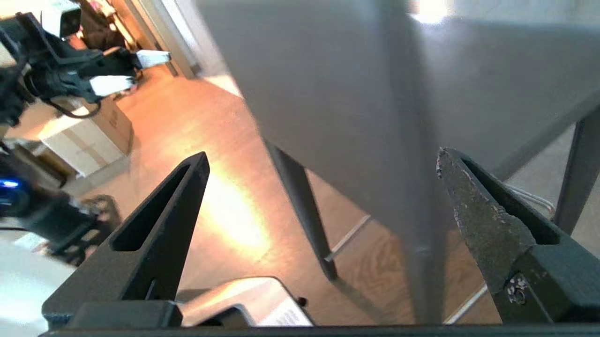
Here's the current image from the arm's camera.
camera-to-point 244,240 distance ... 1.09 m
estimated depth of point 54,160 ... 1.79 m
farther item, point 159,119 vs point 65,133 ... point 159,119
